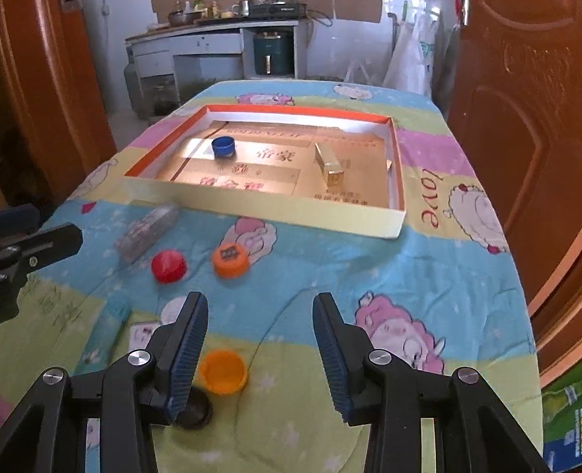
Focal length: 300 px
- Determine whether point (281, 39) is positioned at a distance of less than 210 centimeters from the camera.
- Yes.
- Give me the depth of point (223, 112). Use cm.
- Around 45.8 centimeters.
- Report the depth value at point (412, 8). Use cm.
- Around 152.9 centimeters.
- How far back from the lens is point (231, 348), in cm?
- Around 19.5 centimeters.
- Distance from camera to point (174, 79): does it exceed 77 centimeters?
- Yes.
